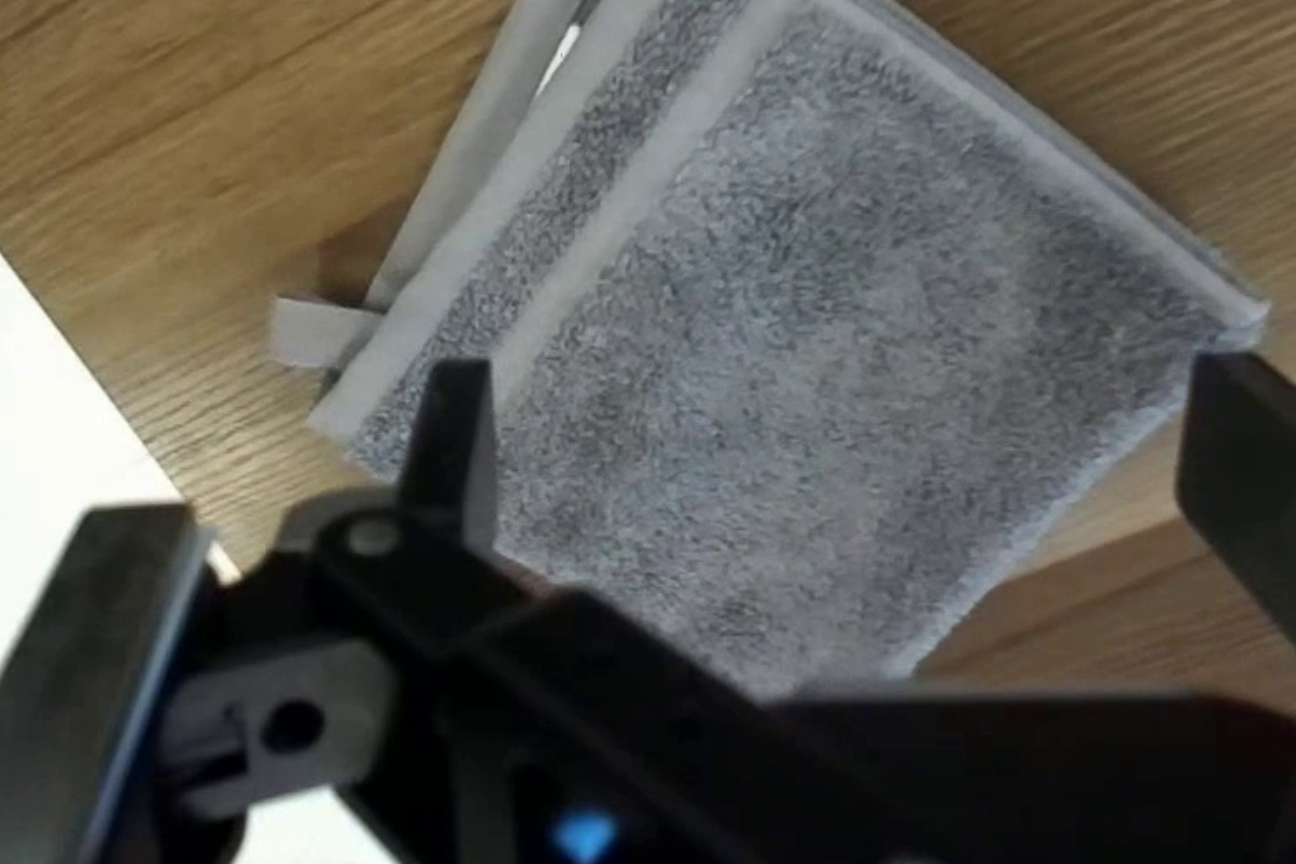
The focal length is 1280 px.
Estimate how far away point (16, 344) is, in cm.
114.6
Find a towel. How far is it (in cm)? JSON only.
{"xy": [821, 295], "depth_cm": 30.1}
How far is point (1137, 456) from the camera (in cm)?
34.2
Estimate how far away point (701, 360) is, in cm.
31.7
